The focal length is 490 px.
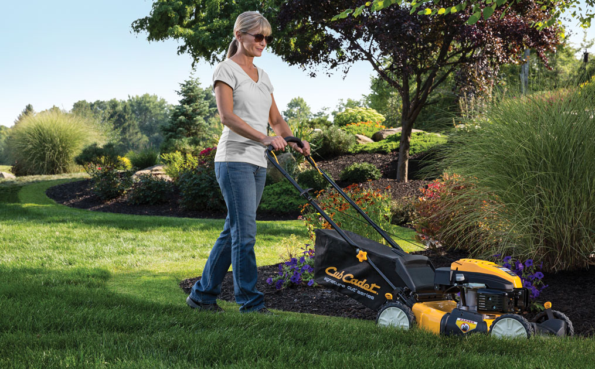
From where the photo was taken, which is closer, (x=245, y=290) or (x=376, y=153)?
(x=245, y=290)

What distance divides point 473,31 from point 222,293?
730cm

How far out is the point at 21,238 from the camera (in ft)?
22.2

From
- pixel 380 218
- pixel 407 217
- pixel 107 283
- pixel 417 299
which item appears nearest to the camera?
pixel 417 299

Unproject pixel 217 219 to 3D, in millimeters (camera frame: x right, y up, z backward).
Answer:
(-1539, -673, -9398)

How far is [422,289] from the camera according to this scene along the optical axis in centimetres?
307

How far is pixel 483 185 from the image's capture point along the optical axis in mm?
4578

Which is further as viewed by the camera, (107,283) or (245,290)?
(107,283)

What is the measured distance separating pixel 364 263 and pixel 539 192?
191 centimetres

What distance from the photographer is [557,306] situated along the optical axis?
384 cm

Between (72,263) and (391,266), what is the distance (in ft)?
13.2

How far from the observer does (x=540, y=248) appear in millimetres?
4301

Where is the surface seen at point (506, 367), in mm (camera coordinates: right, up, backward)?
(980, -861, -2287)

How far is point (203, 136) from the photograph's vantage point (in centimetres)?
2522

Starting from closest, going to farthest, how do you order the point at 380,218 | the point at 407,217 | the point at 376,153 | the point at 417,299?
the point at 417,299, the point at 380,218, the point at 407,217, the point at 376,153

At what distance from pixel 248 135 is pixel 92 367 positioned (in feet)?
5.24

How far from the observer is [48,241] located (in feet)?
21.7

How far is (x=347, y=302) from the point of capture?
13.8 feet

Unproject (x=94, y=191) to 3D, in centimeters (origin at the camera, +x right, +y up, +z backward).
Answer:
(-510, -18, -1221)

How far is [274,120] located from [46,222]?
6.10 metres

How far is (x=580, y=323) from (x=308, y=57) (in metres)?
8.78

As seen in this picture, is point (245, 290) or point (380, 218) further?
point (380, 218)

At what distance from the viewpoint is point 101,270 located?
5082 mm
